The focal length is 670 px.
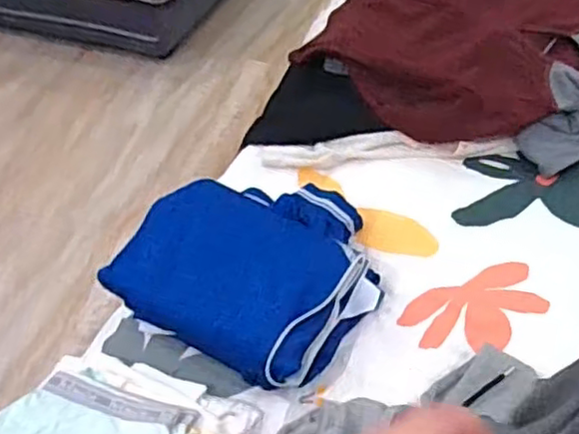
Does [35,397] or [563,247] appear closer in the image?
[35,397]

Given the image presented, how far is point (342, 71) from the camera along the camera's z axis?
4.172 ft

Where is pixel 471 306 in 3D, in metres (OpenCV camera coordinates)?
(0.263, 0.129, 0.927)

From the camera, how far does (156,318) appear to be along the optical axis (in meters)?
0.984

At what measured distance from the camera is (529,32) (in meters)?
1.209

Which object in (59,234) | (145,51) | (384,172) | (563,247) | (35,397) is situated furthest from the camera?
(145,51)

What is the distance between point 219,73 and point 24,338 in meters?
1.127

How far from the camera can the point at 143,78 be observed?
8.306 ft

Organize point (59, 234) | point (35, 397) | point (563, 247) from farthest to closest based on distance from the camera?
point (59, 234), point (563, 247), point (35, 397)

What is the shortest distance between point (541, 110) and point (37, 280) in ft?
4.760

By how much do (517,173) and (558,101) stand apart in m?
0.151

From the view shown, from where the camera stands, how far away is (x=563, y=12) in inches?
48.27

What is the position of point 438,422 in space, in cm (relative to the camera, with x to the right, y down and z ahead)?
(7.3, 10.0, 31.3)

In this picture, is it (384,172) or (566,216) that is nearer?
(566,216)

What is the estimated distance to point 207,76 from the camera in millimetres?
2476

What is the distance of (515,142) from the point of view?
1.112 meters

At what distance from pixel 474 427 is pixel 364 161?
2.887 ft

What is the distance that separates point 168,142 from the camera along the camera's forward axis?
7.376 ft

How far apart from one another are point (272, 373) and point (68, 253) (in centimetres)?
129.9

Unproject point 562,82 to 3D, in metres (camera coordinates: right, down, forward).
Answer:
(0.477, -0.238, 1.113)

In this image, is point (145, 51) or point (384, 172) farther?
point (145, 51)

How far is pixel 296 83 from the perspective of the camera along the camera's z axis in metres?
1.320

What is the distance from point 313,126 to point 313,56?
132 millimetres
